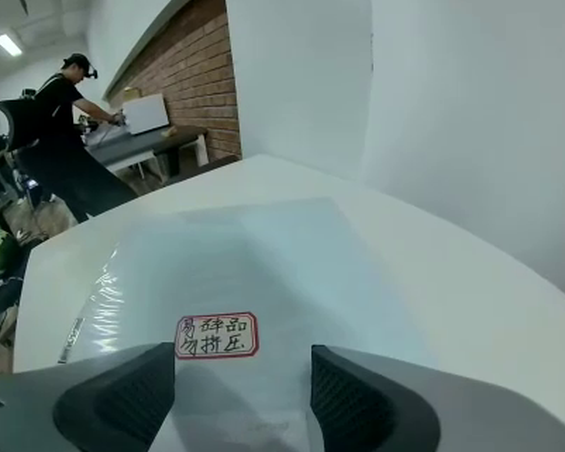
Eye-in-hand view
Let me know the depth of the surface at (313, 244). Report lengths in inches.
10.6 inches

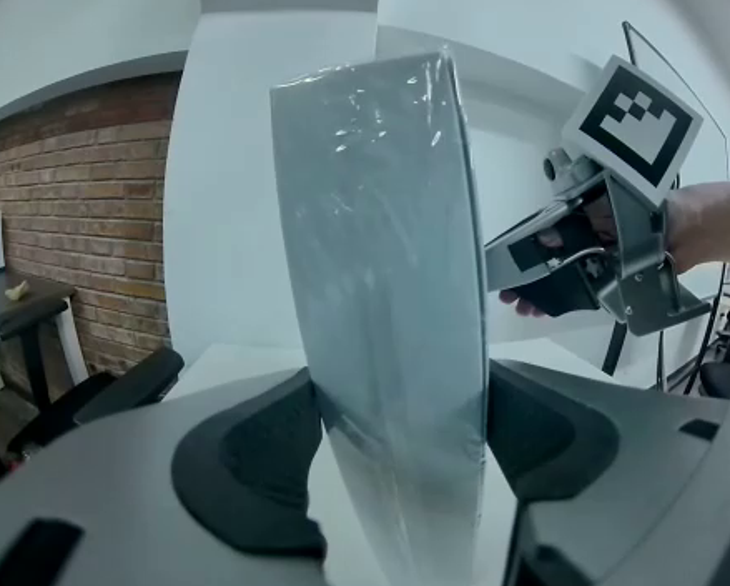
Let me know the depth of the surface at (170, 153). Report lengths in inches.
15.7 inches

